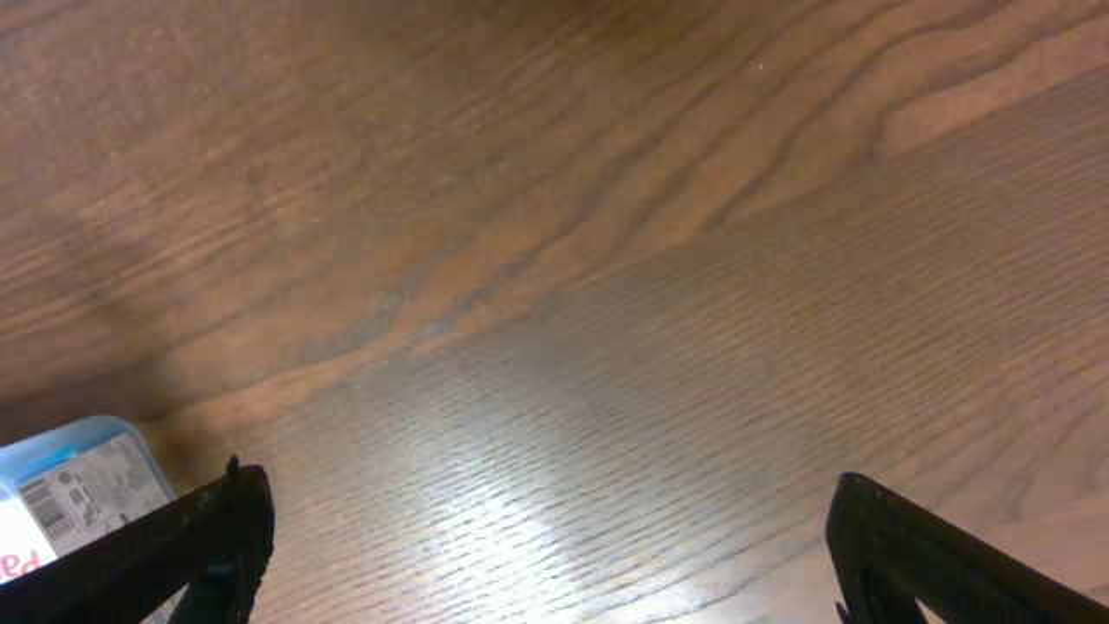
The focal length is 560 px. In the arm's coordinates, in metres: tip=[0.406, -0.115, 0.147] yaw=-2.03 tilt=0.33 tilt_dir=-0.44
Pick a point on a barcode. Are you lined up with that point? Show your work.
Barcode: pixel (40, 501)
Where the gripper would land: (552, 352)
Error right in the picture ≈ -0.189 m
Error up in the picture ≈ -0.049 m
Picture right, in the arm's axes = (cos(yaw), sin(yaw)) = (cos(-2.03), sin(-2.03)) = (-0.443, -0.896)
Picture up, in the arm's axes = (-sin(yaw), cos(yaw)) = (0.896, -0.443)
Move = error right · picture right + error up · picture up = -0.189 · (-0.443, -0.896) + (-0.049) · (0.896, -0.443) = (0.040, 0.191) m
New position = tip + move = (0.406, -0.115) + (0.040, 0.191) = (0.446, 0.076) m
Distance to move = √(0.040² + 0.191²) = 0.195 m
Lined up (within 0.02 m)? 0.195 ≥ 0.02, so no
